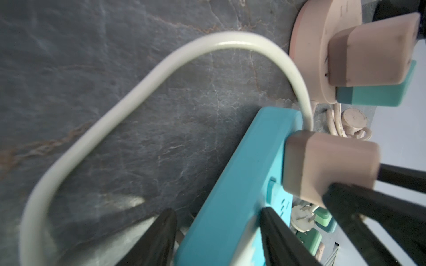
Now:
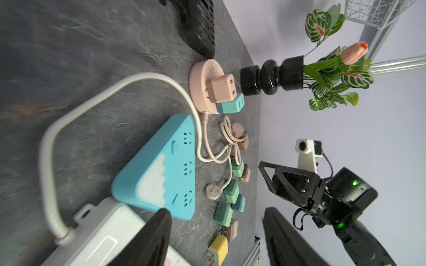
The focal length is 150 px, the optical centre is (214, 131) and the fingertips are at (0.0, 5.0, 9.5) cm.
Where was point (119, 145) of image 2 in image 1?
[170, 183]
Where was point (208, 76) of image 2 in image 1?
[336, 27]
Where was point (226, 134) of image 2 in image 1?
[336, 131]
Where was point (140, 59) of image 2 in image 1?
[204, 9]
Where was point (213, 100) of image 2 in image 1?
[339, 81]
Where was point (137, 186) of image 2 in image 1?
out of view
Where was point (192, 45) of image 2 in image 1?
out of view
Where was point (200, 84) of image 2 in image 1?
[317, 48]
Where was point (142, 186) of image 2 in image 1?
out of view
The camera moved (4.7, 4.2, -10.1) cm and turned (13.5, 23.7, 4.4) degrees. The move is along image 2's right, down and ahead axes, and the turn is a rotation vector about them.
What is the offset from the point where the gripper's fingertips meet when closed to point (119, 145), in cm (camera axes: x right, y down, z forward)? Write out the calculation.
Match in image 1: (170, 183)
Lens distortion: small
Corrected for the turn = (170, 183) rotated by (-13.5, -23.7, -4.4) degrees = (82, 257)
Disparity in y = 257 - 145 = 112 px
Pixels from centre = 257 - 131 = 126 px
Depth = (focal length × move down - pixels from centre × move ahead) / disparity = (150 × 4.2 - 126 × (-10.1)) / 112 = (630 - (-1272.6)) / 112 = 1902.6 / 112 = 17.0 cm
Right of the camera = (x - centre x) × depth / focal length = (119 - 214) × 17.0 / 150 = -10.8 cm
Down from the camera = (y - centre y) × depth / focal length = (145 - 131) × 17.0 / 150 = 1.6 cm
From the fingertips = (right, down, depth) - fingertips = (-10.8, 1.6, 17.0) - (0.0, 5.0, 9.5) = (-10.8, -3.4, 7.5) cm
Between the fingers? no
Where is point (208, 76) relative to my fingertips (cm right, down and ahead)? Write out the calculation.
Match in image 1: (336, 27)
Lens distortion: small
Corrected for the turn = (336, 27) rotated by (-13.5, -23.7, -4.4) degrees = (244, 81)
Disparity in x = 244 - 208 = 36 px
Pixels from centre = 244 - 214 = 30 px
Depth = (focal length × move right - pixels from centre × move ahead) / disparity = (150 × 4.7 - 30 × (-10.1)) / 36 = (705 - (-303)) / 36 = 1008 / 36 = 28.0 cm
Right of the camera ≈ -1.2 cm
Down from the camera ≈ -9.7 cm
From the fingertips = (right, down, depth) - fingertips = (-1.2, -9.7, 28.0) - (0.0, 5.0, 9.5) = (-1.2, -14.7, 18.5) cm
Between the fingers? no
